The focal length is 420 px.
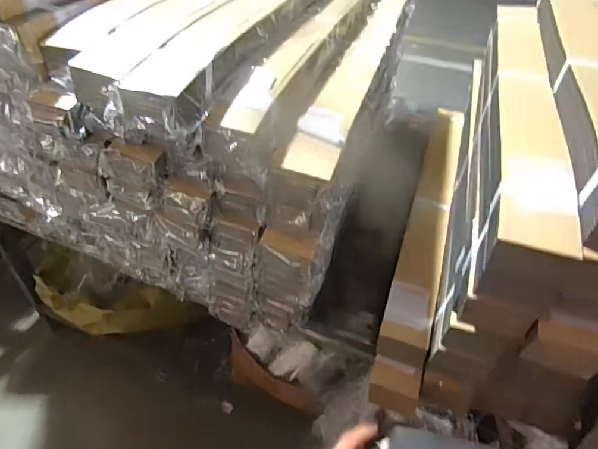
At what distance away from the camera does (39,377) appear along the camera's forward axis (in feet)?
5.151

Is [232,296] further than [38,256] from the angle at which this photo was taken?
No

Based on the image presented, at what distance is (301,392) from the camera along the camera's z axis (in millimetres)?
1351

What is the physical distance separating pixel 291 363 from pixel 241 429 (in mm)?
367

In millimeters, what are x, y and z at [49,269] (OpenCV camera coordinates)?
(-922, 166, 1482)

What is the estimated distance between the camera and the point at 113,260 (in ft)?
3.104

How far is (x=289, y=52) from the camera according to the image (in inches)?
28.34

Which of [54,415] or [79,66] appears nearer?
[79,66]

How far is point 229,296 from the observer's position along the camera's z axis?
848 millimetres

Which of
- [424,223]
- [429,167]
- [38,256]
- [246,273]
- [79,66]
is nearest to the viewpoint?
[79,66]

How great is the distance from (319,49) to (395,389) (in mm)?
671

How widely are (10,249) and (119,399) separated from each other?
68.5 centimetres

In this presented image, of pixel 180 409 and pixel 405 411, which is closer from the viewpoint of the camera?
pixel 405 411

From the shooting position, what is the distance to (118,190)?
0.677 m

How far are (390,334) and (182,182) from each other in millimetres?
492

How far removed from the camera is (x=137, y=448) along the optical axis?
4.958ft

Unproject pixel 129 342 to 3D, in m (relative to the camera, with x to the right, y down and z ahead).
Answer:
(-0.673, 0.468, 1.610)

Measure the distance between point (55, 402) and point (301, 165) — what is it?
1.451 metres

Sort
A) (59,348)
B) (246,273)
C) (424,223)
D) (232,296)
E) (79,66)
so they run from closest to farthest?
(79,66) < (246,273) < (232,296) < (424,223) < (59,348)

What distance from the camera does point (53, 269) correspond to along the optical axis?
1.500m

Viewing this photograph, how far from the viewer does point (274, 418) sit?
1.474m

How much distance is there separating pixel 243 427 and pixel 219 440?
0.339 ft

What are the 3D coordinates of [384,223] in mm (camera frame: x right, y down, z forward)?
(243, -3, 1209)
